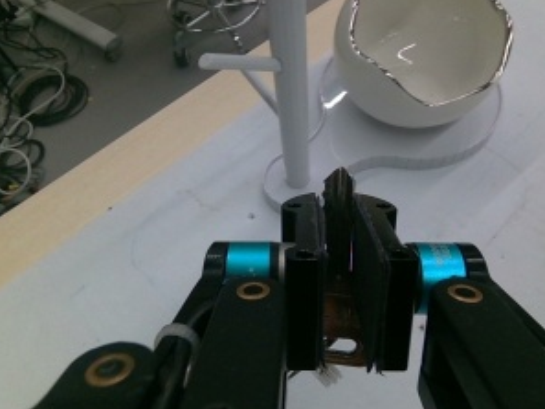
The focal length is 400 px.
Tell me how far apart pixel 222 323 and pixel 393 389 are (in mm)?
233

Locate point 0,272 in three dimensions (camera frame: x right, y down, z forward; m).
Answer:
(-0.227, 0.057, 0.346)

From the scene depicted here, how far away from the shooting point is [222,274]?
0.084 metres

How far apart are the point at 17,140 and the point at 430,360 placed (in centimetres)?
146.7

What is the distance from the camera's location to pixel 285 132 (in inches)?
10.72

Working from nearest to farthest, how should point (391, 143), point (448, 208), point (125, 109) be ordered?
point (448, 208) < point (391, 143) < point (125, 109)

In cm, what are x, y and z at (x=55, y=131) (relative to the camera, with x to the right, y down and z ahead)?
(-68.0, -23.1, 129.7)

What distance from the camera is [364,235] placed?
0.307ft

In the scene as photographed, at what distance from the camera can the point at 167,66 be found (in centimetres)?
140.2

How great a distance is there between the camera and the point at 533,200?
311mm

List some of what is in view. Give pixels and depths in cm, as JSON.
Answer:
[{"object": "small dark metal key", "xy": [340, 210], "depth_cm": 11.9}]

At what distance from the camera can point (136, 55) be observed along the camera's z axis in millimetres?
1443

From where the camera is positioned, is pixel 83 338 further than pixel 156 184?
No

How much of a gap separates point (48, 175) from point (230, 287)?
131.7 cm

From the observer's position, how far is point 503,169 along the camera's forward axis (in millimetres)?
328

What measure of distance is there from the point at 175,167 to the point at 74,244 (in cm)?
10.3

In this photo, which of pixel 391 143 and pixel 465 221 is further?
pixel 391 143

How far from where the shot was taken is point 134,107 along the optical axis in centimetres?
132.0
